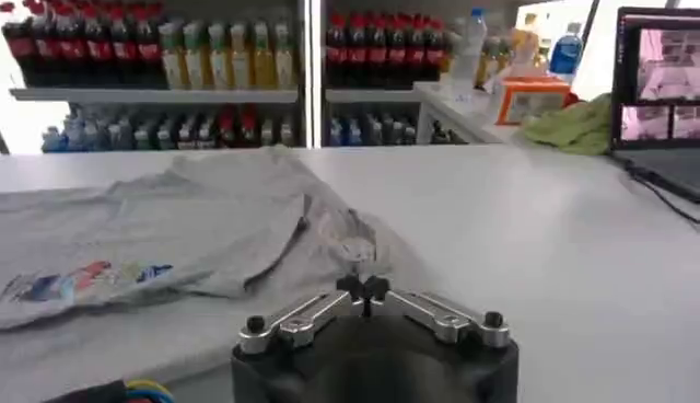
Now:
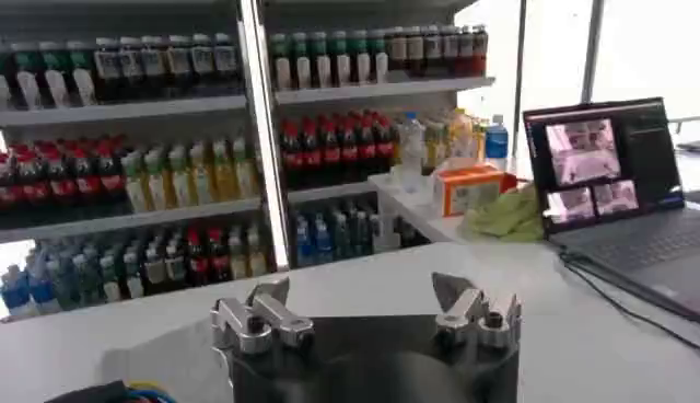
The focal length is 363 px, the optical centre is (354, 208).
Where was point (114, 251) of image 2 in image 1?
[148, 127]
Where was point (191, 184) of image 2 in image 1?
[229, 66]
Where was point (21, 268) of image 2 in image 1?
[59, 131]
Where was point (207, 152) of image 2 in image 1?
[247, 33]
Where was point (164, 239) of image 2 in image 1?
[197, 122]
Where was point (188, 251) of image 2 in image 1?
[220, 136]
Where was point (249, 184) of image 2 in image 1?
[288, 74]
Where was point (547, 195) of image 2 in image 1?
[622, 108]
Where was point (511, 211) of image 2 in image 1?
[576, 122]
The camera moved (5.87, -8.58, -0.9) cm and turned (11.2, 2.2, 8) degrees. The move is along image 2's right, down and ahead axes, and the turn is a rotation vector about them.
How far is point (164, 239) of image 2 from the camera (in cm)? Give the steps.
Same point in image 1: (197, 122)
Lens distortion: small
Corrected for the turn = (197, 122) rotated by (-11.2, -2.2, -8) degrees = (178, 217)
Shift in y = 217 - 239 = -22 px
Pixels from centre = 217 - 208 = 9 px
Depth = (focal length × move down - pixels from centre × move ahead) / shift = (363 × (-8.58) - 9 × (-0.9)) / (-22) = (-3114.54 - (-8.1)) / (-22) = -3106.44 / (-22) = 141.2 cm
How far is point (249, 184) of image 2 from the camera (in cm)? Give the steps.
Same point in image 1: (288, 74)
Lens distortion: small
Corrected for the turn = (288, 74) rotated by (-11.2, -2.2, -8) degrees = (264, 160)
Shift in y = 160 - 184 = -24 px
Pixels from centre = 160 - 208 = -48 px
Depth = (focal length × move down - pixels from centre × move ahead) / shift = (363 × (-8.58) - (-48) × (-0.9)) / (-24) = (-3114.54 - 43.2) / (-24) = -3157.74 / (-24) = 131.6 cm
